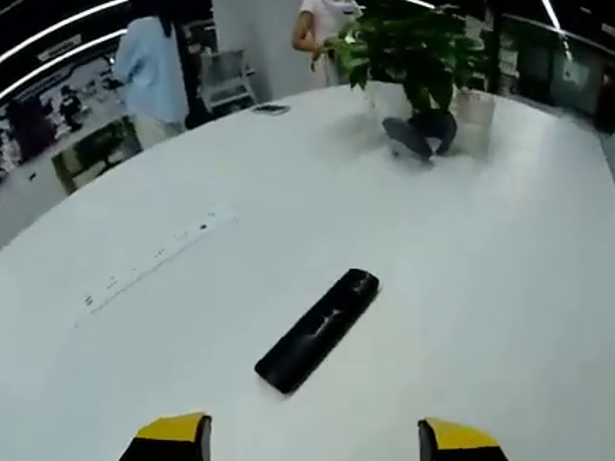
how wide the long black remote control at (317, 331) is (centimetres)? Something like 4.1 centimetres.
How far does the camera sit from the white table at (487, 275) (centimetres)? It's roughly 31.2 centimetres from the lens.
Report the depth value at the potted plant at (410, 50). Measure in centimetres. About 45.0 centimetres.
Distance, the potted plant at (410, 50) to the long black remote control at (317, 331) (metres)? It's about 0.551 metres.
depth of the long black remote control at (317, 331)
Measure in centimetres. Estimated at 26.5 centimetres.
